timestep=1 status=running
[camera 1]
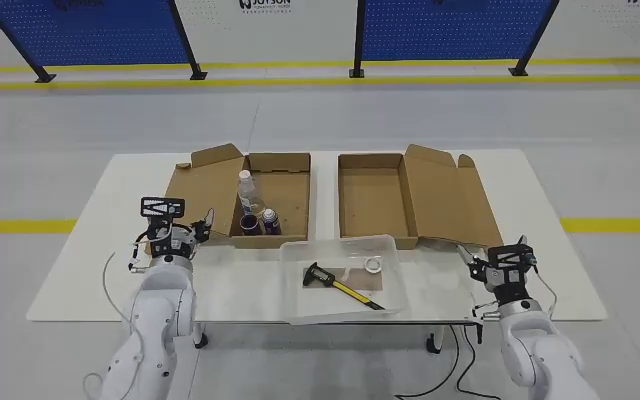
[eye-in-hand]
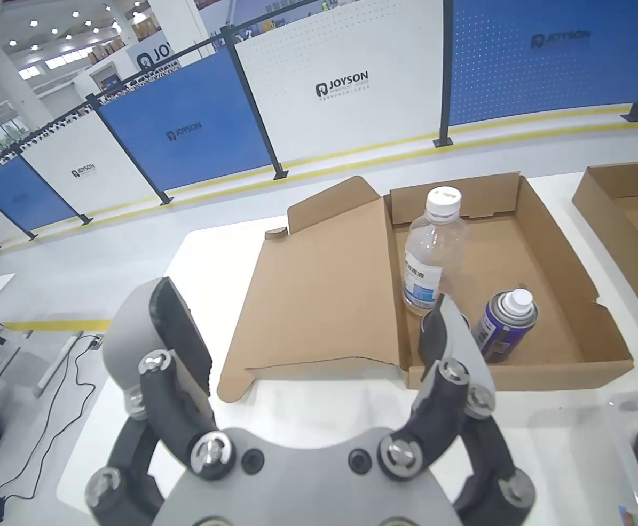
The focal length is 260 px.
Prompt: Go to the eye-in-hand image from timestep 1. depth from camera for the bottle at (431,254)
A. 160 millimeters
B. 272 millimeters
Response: B. 272 millimeters

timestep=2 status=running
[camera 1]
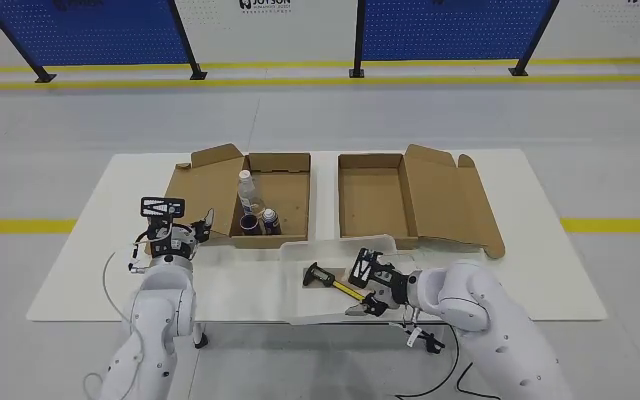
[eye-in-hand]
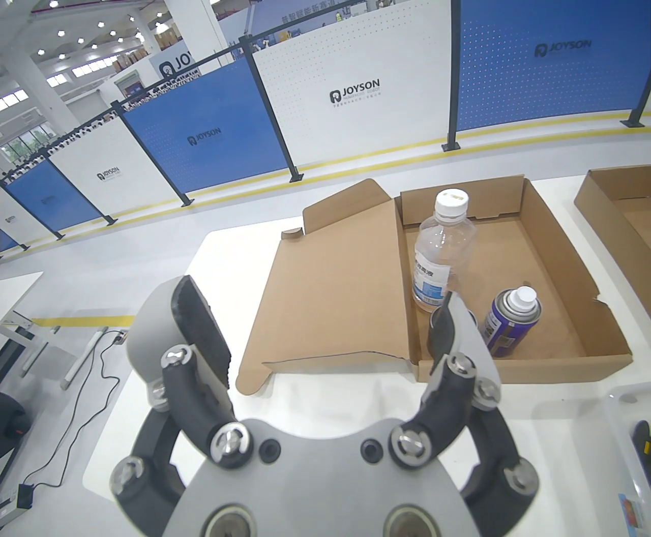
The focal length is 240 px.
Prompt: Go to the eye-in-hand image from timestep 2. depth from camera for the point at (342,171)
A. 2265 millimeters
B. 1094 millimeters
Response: A. 2265 millimeters

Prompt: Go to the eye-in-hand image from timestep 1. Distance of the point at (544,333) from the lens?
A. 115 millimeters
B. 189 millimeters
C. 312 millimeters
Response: C. 312 millimeters

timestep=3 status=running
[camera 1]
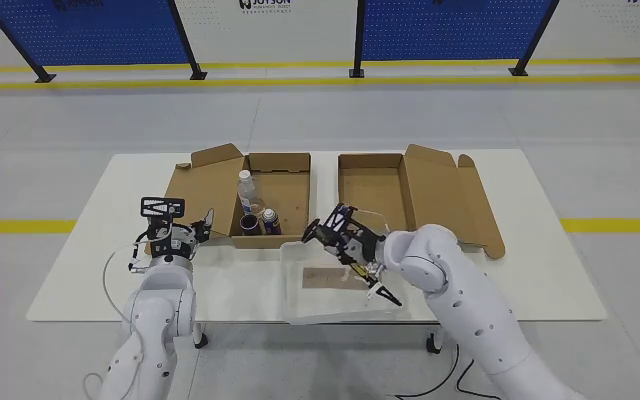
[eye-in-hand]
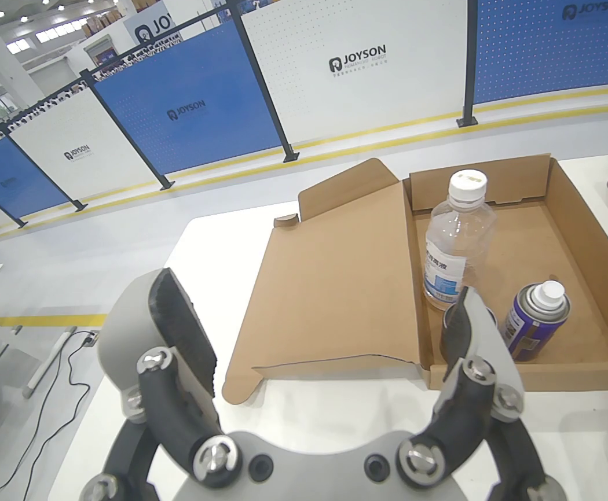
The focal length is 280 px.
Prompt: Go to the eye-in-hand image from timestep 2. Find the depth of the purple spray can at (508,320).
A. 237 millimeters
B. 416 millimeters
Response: A. 237 millimeters

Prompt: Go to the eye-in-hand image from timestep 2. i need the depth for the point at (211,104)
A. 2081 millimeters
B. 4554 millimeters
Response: A. 2081 millimeters

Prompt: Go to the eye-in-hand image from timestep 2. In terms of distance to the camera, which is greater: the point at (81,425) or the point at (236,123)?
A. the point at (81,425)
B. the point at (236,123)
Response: B. the point at (236,123)

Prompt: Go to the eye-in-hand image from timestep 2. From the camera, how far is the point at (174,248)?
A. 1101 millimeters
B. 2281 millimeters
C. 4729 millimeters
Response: B. 2281 millimeters

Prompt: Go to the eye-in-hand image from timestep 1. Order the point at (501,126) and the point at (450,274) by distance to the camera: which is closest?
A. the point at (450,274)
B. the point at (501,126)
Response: A. the point at (450,274)

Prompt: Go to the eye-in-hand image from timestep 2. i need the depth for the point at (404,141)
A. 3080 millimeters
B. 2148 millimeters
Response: B. 2148 millimeters

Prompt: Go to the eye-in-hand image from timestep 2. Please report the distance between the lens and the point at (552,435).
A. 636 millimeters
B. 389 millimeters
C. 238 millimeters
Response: C. 238 millimeters

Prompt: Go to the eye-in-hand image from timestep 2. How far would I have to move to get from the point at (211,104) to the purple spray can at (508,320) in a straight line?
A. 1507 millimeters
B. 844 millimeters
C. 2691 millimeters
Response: C. 2691 millimeters

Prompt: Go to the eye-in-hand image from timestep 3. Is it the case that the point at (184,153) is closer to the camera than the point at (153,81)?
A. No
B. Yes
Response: A. No

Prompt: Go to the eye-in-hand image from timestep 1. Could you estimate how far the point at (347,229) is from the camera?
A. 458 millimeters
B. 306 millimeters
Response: A. 458 millimeters

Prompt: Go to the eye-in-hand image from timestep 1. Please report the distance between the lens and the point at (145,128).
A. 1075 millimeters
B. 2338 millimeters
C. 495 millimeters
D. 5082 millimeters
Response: B. 2338 millimeters

